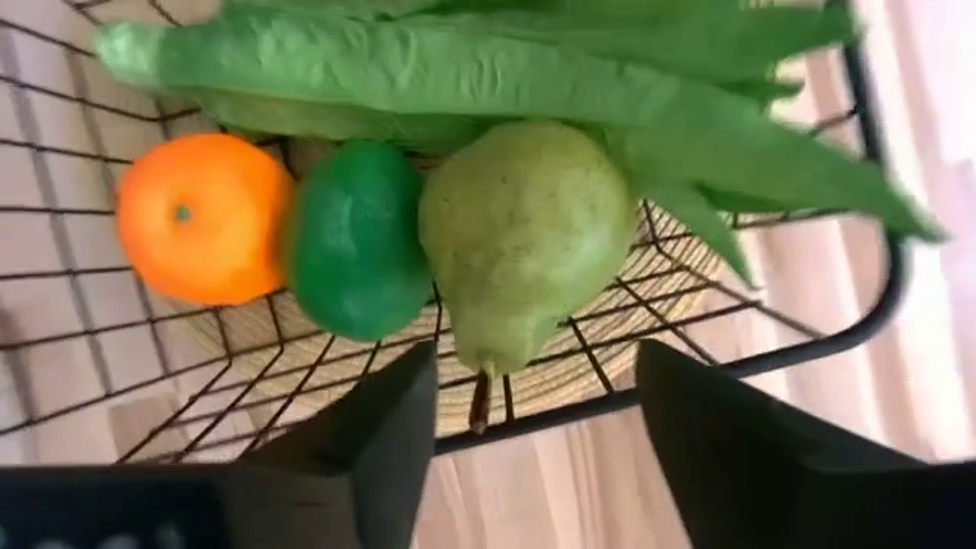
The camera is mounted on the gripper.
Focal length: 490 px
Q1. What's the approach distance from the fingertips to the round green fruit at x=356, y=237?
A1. 7.3 centimeters

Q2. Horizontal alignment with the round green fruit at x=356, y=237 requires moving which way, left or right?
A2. left

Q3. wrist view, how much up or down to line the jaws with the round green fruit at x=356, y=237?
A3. up: 0.6 centimeters

